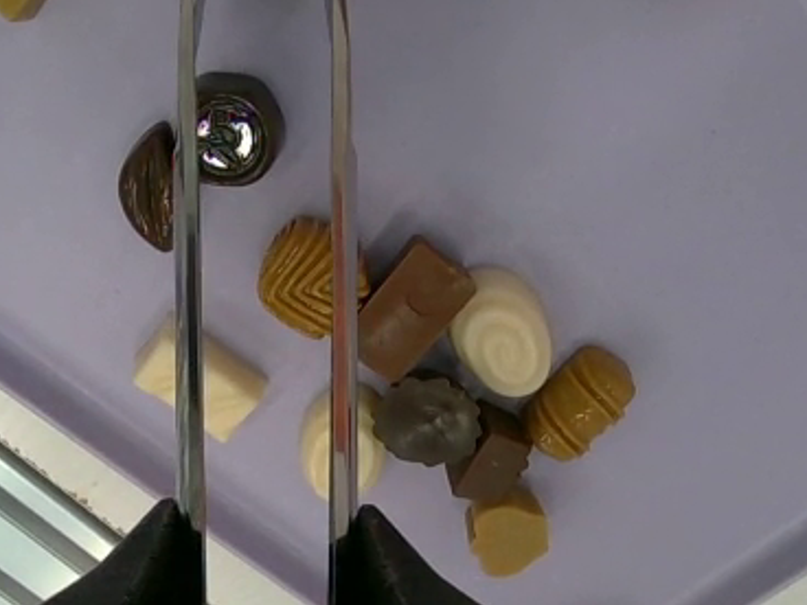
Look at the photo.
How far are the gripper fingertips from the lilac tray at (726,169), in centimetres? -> Approximately 15.7 centimetres
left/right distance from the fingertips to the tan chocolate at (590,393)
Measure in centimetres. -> 8.7 centimetres right
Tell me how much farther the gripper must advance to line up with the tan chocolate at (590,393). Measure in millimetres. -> Approximately 75 millimetres
